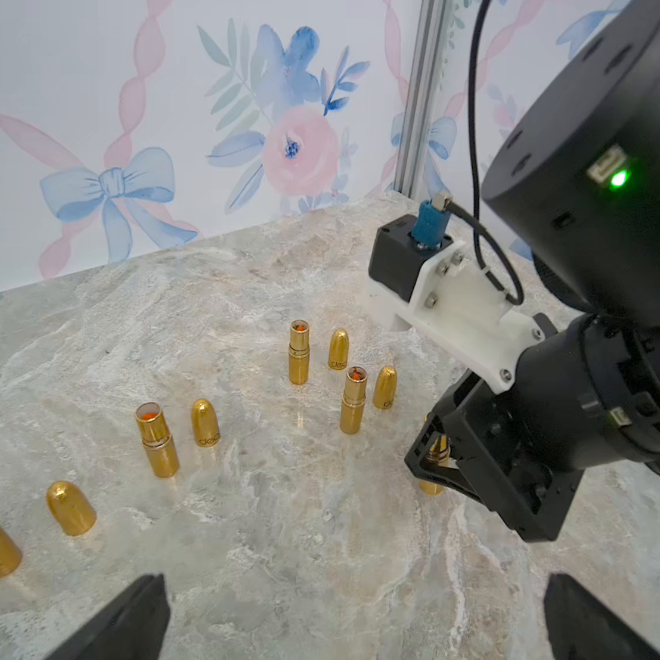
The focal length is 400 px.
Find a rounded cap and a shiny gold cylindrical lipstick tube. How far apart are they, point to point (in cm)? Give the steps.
Rounded cap: pixel (204, 417), depth ≈ 30.7 cm
Shiny gold cylindrical lipstick tube: pixel (355, 377), depth ≈ 32.0 cm
Offset in the image plane ≈ 11.9 cm
Depth offset = 32.0 - 30.7 = 1.3 cm
Straight-line distance = sqrt(offset in the image plane^2 + depth offset^2) = sqrt(11.9^2 + 1.3^2) = 12.0 cm
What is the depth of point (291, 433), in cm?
34.3
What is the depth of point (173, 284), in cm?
47.1
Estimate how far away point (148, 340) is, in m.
0.403
